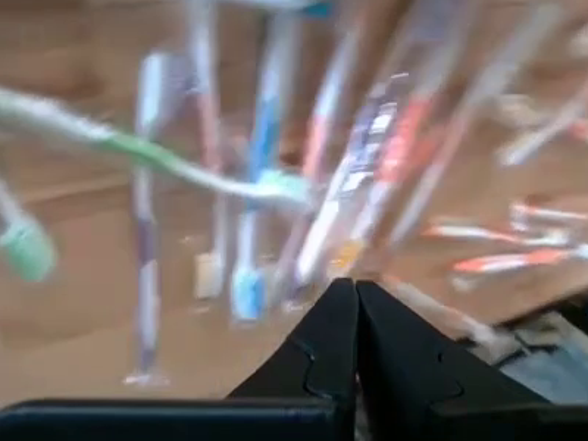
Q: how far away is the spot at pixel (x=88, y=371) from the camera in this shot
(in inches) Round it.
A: 11 in
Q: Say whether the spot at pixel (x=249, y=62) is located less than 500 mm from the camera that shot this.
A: yes
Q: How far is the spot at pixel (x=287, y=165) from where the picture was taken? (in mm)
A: 251 mm
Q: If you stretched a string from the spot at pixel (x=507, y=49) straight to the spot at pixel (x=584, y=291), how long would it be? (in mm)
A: 354 mm
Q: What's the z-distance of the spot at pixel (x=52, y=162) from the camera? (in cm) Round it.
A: 21 cm
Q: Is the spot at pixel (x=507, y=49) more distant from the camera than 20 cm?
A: yes
